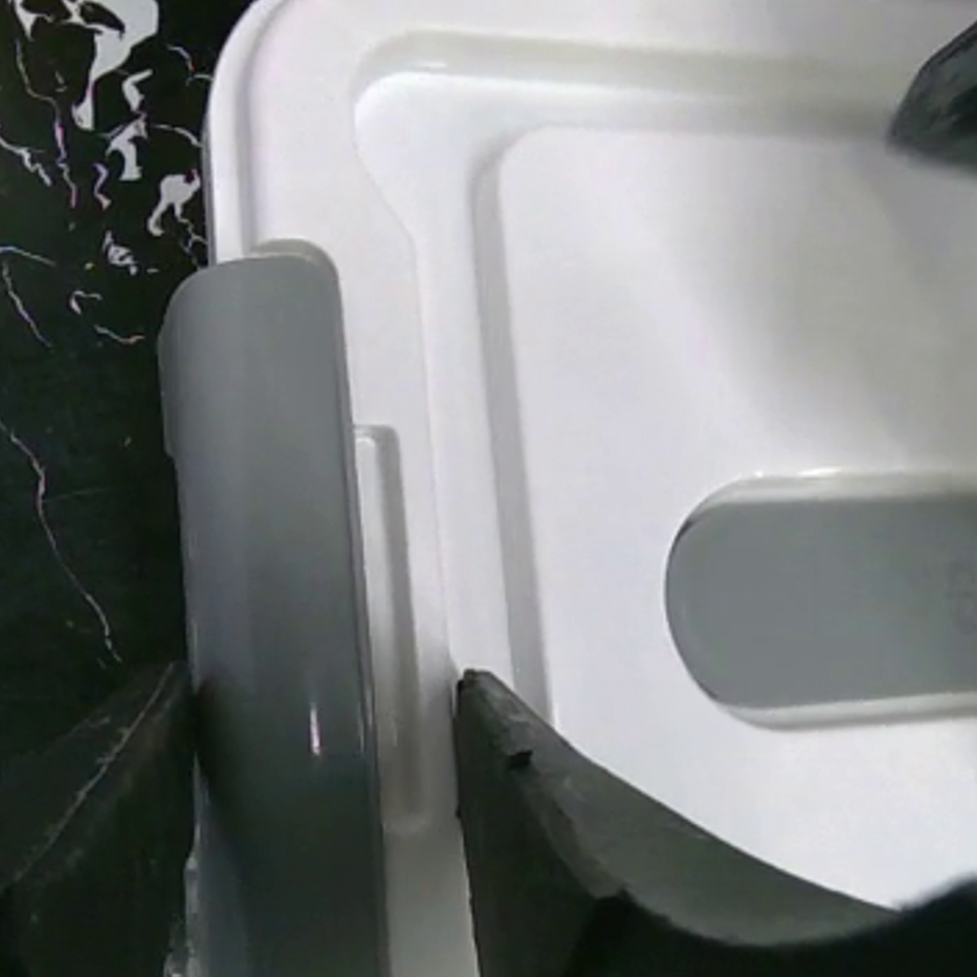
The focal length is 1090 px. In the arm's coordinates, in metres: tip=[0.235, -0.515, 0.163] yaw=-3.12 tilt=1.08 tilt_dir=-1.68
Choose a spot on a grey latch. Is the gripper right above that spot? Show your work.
Grey latch: at (290, 936)
Spot straight below the gripper: (320, 697)
Error right in the picture ≈ -0.007 m
Error up in the picture ≈ -0.029 m
Picture right, in the arm's axes = (cos(yaw), sin(yaw)) = (cos(-3.12), sin(-3.12)) = (-1.000, -0.022)
Picture up, in the arm's axes = (-sin(yaw), cos(yaw)) = (0.022, -1.000)
Move = error right × picture right + error up × picture up = -0.007 × (-1.000, -0.022) + (-0.029) × (0.022, -1.000) = (0.006, 0.029) m
Target = tip + move = (0.235, -0.515) + (0.006, 0.029) = (0.241, -0.486) m
Length of the move = √(0.006² + 0.029²) = 0.030 m
Lined up (within 0.02 m)? 0.030 ≥ 0.02, so no
